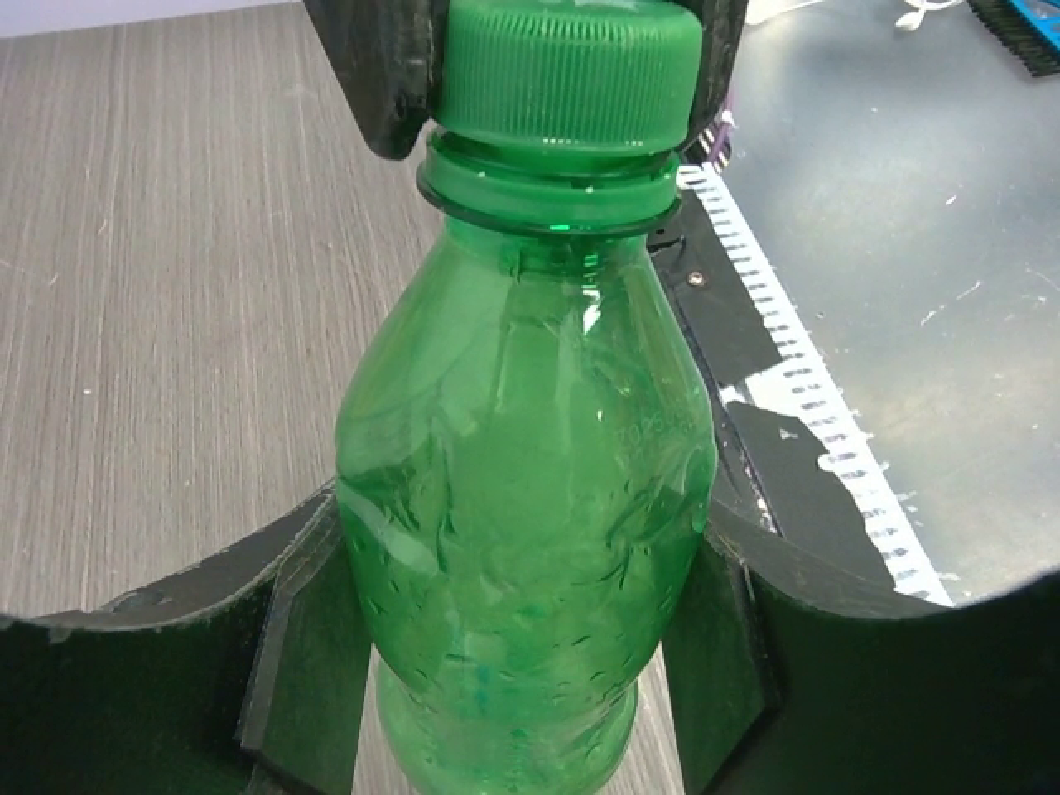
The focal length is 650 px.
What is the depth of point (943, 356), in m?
0.38
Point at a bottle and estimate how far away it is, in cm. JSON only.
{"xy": [524, 434], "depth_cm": 8.5}
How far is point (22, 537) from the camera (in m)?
0.33
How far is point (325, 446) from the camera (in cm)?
35.3
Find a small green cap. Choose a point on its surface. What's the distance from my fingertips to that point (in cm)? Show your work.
Where the fingertips would meet: pixel (516, 480), depth ≈ 14.9 cm
Small green cap: pixel (560, 75), depth ≈ 6.3 cm
Ahead = object depth - fingertip depth = 6.3 - 14.9 = -8.6 cm
Right of the fingertips ≈ 0.6 cm
Down from the fingertips ≈ -5.0 cm
Total distance = sqrt(ahead^2 + right^2 + down^2) = sqrt((-8.6)^2 + 0.6^2 + (-5.0)^2) = 10.0 cm
